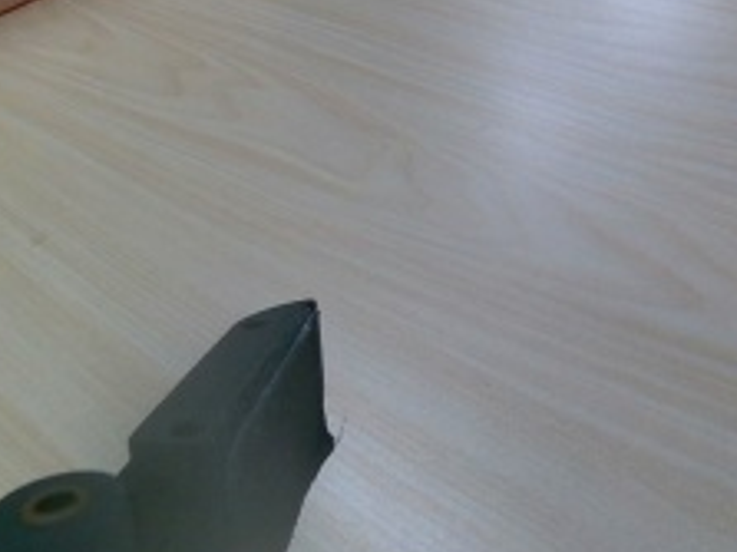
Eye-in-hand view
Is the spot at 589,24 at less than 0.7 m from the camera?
yep
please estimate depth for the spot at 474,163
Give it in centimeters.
25.4 cm
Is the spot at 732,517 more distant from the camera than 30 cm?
nope
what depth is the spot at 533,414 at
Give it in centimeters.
17.6 cm
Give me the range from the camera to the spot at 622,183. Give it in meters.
0.230 m
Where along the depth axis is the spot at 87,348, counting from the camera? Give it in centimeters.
22.9 cm
